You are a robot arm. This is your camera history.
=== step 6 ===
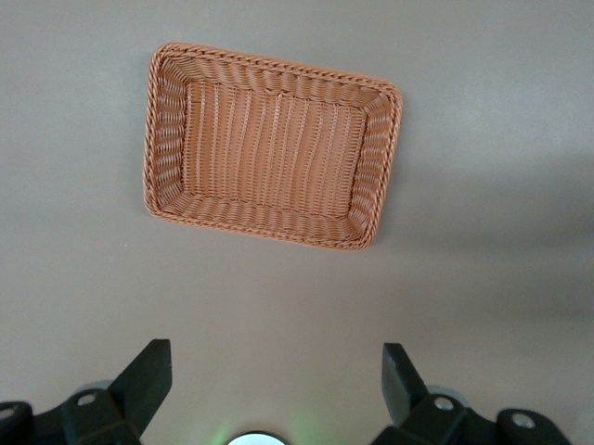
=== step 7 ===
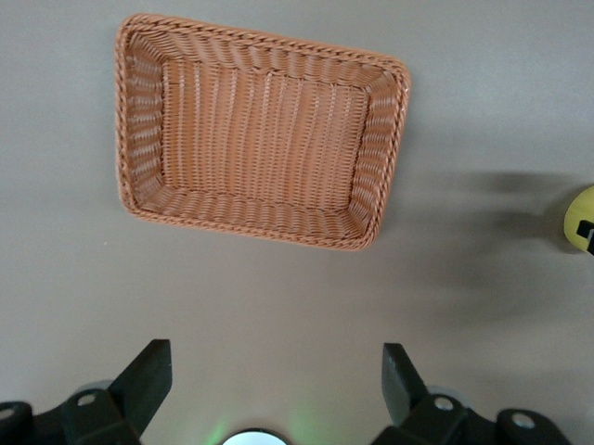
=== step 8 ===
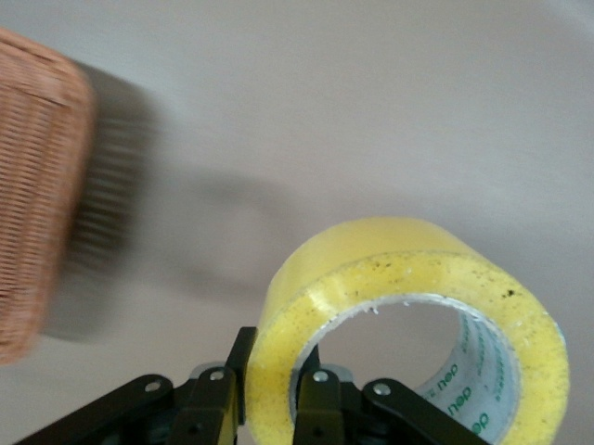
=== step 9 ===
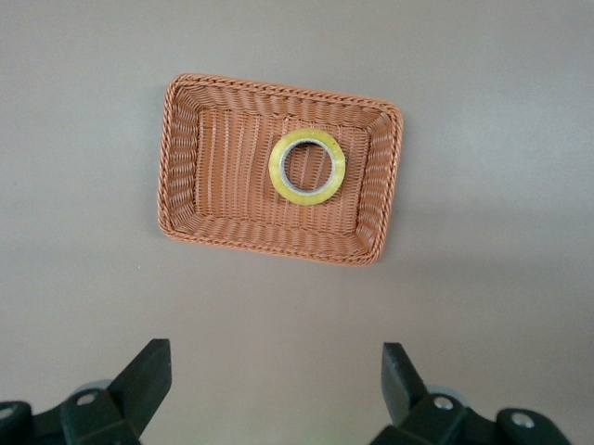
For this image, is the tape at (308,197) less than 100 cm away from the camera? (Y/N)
Y.
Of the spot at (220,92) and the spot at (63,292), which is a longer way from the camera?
spot at (63,292)
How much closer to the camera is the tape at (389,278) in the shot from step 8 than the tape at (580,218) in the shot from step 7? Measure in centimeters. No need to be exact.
40
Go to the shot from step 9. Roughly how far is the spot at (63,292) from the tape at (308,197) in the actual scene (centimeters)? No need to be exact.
47
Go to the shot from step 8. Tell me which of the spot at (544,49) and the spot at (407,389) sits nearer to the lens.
spot at (407,389)
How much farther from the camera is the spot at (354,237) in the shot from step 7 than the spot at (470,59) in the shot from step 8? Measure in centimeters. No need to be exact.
18
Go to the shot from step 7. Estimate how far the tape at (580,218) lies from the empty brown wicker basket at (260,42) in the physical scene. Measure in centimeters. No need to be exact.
50
